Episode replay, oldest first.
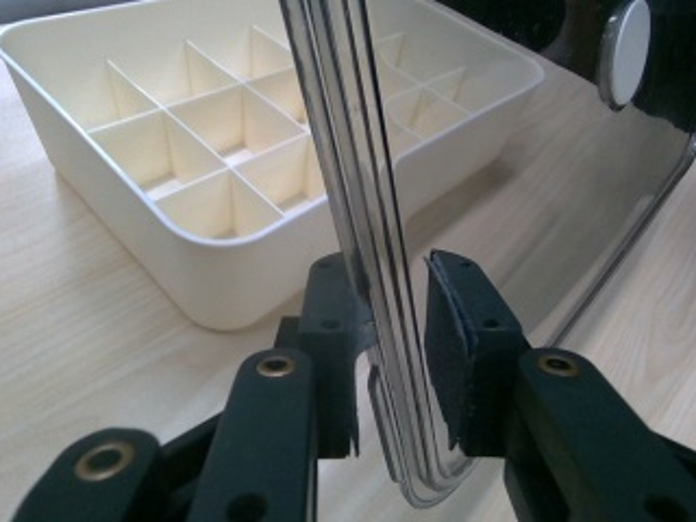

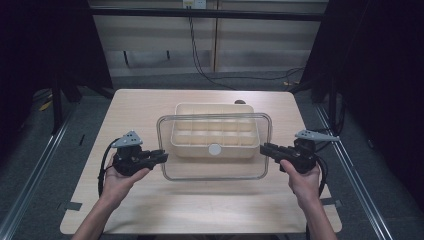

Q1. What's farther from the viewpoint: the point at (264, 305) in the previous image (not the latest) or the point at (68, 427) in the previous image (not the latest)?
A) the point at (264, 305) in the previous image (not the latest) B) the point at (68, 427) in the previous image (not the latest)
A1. A)

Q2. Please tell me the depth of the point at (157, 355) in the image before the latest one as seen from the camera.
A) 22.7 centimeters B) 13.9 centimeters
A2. A)

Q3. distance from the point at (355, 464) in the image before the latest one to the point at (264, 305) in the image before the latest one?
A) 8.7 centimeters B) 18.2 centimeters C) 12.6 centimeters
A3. A)

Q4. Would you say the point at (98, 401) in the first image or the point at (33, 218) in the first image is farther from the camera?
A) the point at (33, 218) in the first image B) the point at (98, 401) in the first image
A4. A)

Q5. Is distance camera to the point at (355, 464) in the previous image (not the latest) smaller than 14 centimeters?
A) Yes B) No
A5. B)

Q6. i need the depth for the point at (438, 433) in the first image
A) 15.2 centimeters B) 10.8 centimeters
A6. B)

